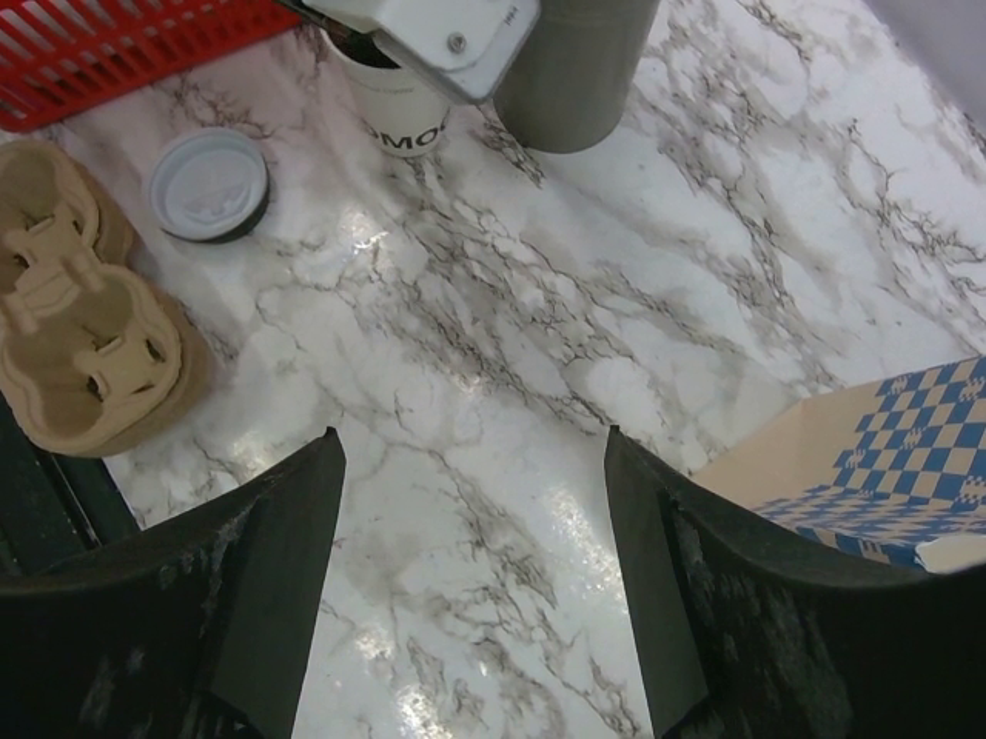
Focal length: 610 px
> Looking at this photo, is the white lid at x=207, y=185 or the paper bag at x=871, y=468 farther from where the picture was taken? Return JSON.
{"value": "white lid"}
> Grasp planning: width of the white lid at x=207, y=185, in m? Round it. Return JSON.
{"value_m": 0.09}
